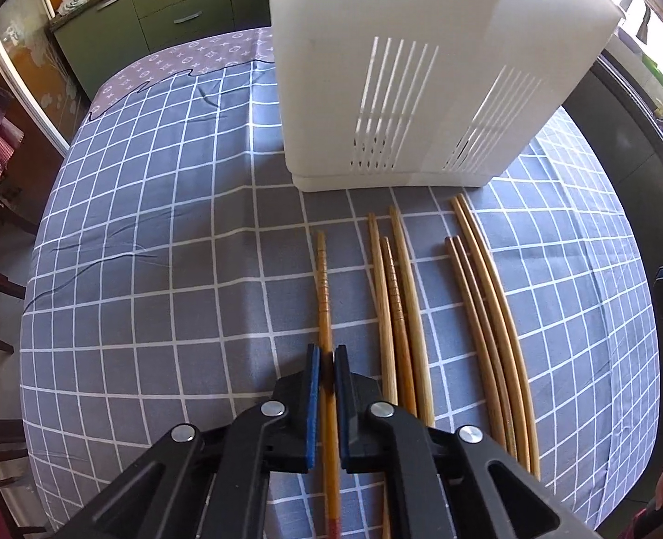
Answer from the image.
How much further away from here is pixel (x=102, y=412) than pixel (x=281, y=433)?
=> By about 0.036 m.
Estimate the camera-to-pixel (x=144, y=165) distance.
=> Depth: 0.161 m.
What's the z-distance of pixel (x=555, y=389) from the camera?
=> Looks like 0.128 m.
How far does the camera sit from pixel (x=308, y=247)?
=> Approximately 0.147 m.
